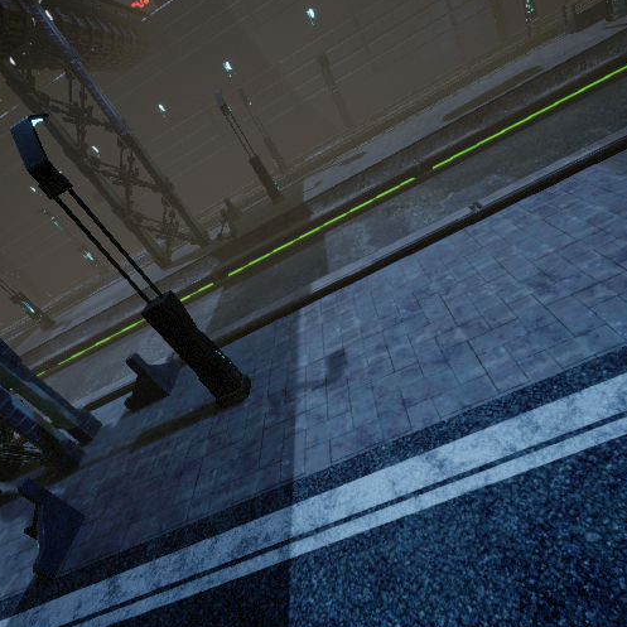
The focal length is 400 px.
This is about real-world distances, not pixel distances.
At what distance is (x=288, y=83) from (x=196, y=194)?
1101 cm

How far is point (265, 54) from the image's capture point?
2845 cm

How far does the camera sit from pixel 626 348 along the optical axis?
4656mm

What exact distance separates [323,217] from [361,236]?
2.82 metres

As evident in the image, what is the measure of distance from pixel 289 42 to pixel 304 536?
31471 millimetres

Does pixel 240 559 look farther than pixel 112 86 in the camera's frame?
No

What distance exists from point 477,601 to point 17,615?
7.14 m

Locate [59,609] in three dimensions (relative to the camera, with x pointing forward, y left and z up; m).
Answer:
(6.23, 3.71, -4.38)

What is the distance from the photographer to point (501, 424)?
4759mm

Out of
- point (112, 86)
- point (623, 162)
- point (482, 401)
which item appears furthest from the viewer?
point (112, 86)

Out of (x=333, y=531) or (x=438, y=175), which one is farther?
(x=438, y=175)

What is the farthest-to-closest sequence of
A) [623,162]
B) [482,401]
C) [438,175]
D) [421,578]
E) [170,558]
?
[438,175] > [623,162] > [170,558] > [482,401] > [421,578]

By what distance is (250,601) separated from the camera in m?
4.71

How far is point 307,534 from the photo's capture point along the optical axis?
16.4 feet

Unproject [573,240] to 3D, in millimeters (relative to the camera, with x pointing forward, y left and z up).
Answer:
(6771, -4581, 1285)

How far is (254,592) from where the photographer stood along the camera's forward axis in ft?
15.7

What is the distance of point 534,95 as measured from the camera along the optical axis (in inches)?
638

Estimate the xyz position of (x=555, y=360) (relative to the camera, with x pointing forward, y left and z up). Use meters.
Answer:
(5.06, -3.19, -0.61)

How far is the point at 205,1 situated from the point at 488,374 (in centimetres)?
3140

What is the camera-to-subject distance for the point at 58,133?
18858 millimetres

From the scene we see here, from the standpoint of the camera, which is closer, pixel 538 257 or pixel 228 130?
pixel 538 257

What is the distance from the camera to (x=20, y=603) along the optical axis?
6798 mm

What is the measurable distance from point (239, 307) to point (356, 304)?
759cm
